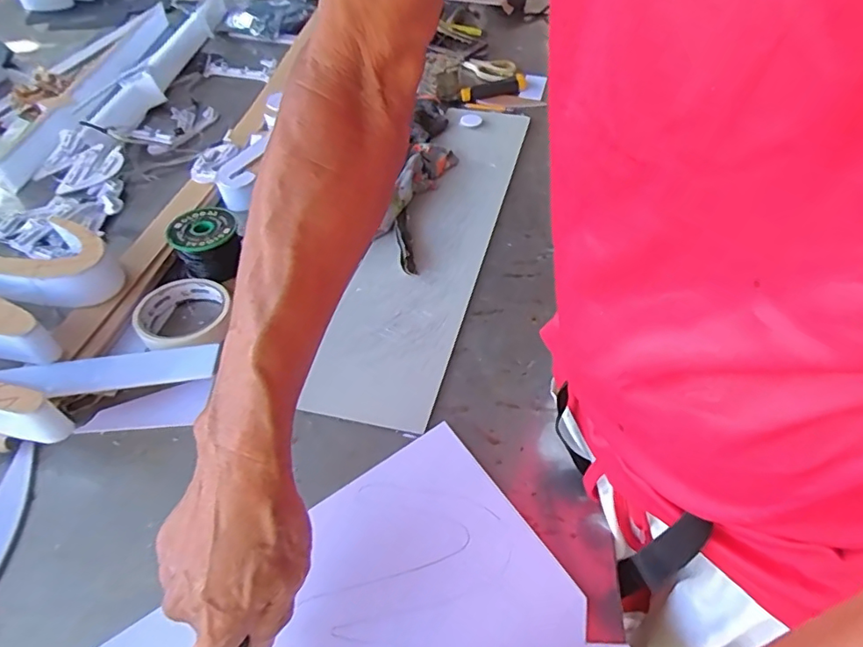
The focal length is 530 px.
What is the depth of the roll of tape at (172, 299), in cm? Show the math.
Endpoints: (130, 319), (230, 307)
Physical size ≈ 10.2 cm
Apparent size = √((230 − 130)² + (319 − 307)²) = 101 px
Depth = focal length × physical size ÷ apparent size = 530 × 10.2 ÷ 101 = 53.5 cm
